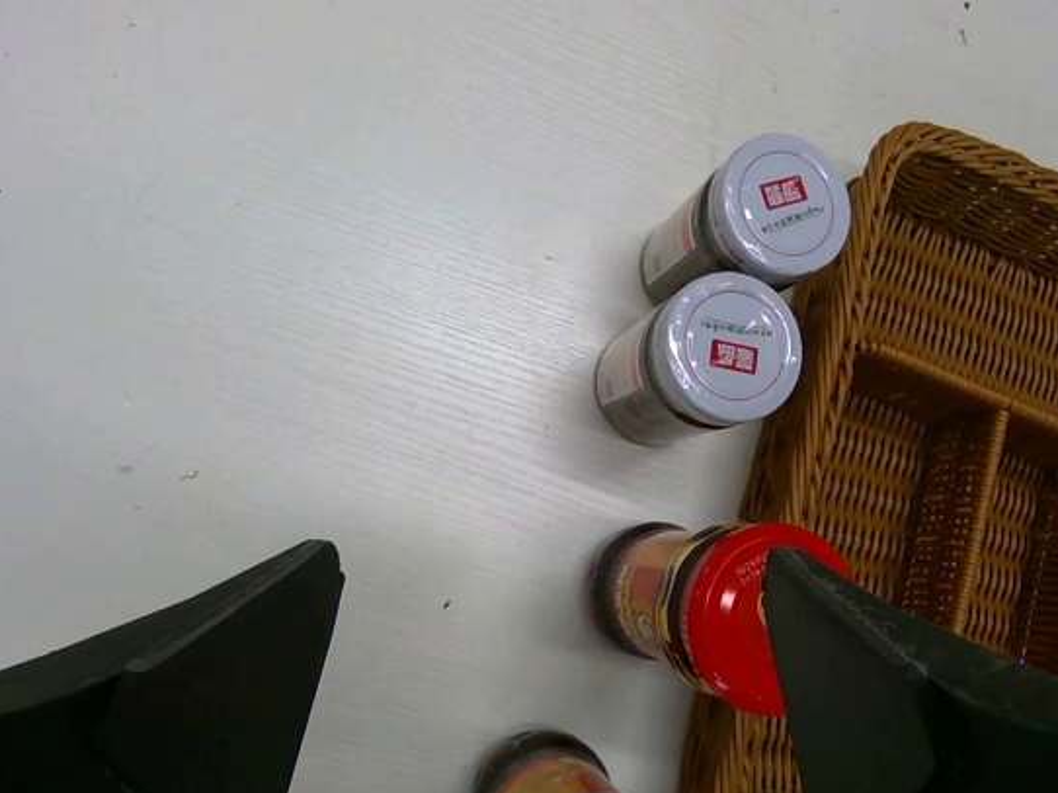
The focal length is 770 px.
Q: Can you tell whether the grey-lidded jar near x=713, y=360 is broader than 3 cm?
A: yes
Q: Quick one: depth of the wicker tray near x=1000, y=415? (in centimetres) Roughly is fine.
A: 38
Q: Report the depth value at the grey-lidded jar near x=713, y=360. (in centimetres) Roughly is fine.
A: 30
